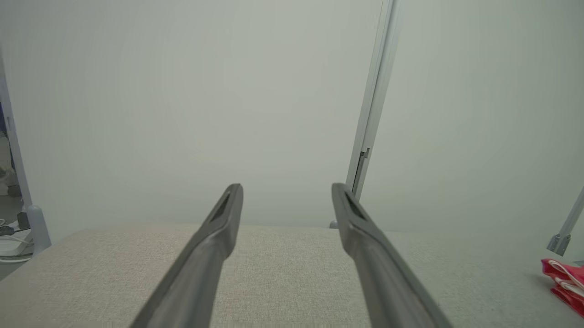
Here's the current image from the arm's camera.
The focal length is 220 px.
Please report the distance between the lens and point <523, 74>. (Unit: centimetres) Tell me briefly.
The camera is 70.2 cm from point <523, 74>.
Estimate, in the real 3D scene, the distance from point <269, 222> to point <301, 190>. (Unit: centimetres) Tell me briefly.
My estimate is 15.2 cm.
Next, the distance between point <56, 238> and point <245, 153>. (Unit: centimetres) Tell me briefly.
67.9 cm
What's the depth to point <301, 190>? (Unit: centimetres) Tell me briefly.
About 73.3 cm from the camera.
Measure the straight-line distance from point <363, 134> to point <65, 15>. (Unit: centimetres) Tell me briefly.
~84.9 cm
